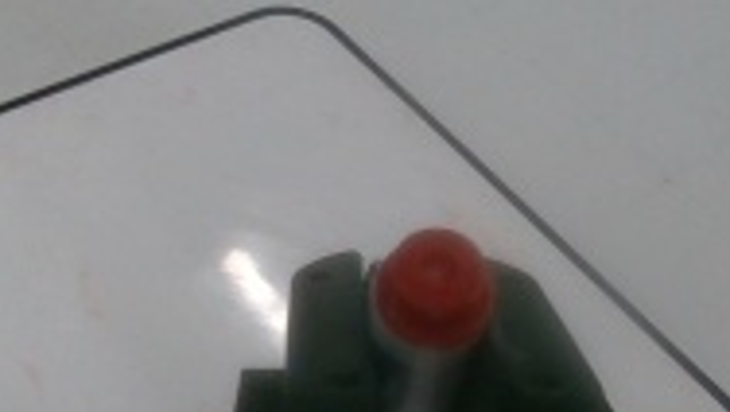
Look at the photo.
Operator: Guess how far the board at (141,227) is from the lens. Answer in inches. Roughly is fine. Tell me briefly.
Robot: The depth of the board at (141,227) is 9 inches.
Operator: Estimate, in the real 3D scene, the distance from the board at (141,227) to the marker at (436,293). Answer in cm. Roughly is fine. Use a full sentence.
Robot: The distance of the board at (141,227) from the marker at (436,293) is about 14 centimeters.
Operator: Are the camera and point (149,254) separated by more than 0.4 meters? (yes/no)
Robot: No.
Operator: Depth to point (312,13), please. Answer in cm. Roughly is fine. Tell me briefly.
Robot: The range from the camera to point (312,13) is 28 centimeters.
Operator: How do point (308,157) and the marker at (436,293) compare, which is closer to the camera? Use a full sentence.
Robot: From the camera's viewpoint, the closer of point (308,157) and the marker at (436,293) is the marker at (436,293).
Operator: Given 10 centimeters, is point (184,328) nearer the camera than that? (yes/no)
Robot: No.
